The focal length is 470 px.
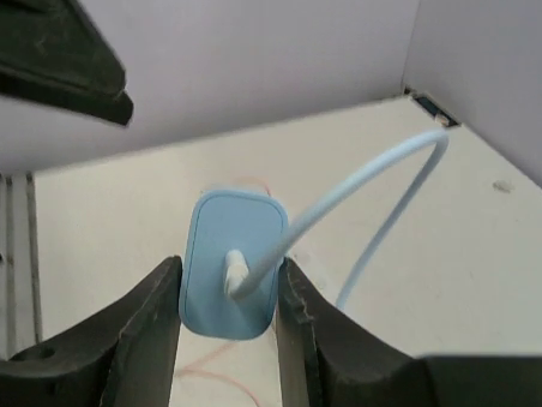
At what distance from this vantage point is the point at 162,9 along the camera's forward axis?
659mm

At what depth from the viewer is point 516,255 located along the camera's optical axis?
604 millimetres

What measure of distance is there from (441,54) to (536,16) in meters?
0.19

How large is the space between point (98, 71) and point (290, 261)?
10.7 cm

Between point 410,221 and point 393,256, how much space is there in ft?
0.23

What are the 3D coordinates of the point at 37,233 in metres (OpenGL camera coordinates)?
(-0.314, -0.040, -0.615)

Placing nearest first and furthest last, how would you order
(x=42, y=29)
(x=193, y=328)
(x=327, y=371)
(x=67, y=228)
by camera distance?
1. (x=327, y=371)
2. (x=193, y=328)
3. (x=42, y=29)
4. (x=67, y=228)

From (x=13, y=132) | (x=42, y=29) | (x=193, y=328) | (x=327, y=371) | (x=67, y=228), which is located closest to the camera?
(x=327, y=371)

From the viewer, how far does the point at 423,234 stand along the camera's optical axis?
0.63 m

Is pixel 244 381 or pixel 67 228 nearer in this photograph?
pixel 244 381

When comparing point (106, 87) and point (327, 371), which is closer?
point (327, 371)

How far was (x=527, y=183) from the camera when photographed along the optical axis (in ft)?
2.32

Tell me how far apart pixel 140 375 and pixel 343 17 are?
2.604 ft

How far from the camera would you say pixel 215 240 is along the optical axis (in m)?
0.13

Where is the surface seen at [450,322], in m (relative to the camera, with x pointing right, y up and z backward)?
(0.200, -0.133, -0.530)

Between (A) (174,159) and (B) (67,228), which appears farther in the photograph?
(A) (174,159)

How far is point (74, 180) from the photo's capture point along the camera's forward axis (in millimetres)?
694

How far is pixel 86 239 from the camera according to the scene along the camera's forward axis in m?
0.61

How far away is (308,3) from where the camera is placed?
746 millimetres

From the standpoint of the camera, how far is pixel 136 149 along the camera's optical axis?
78.9 cm

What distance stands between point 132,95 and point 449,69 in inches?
20.96

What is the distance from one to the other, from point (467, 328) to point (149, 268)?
1.234 feet

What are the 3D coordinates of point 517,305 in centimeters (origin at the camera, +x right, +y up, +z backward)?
(28.3, -11.8, -54.7)
